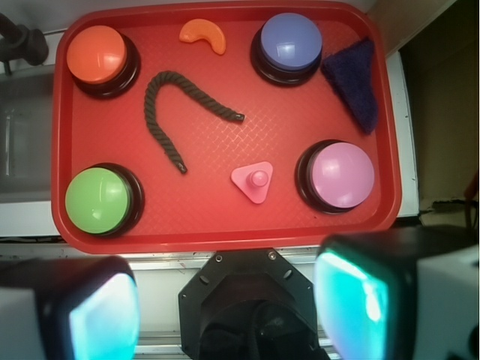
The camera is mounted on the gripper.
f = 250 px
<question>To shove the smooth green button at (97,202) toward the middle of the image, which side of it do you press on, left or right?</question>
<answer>Left</answer>
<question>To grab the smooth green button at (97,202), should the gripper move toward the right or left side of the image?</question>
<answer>Left</answer>
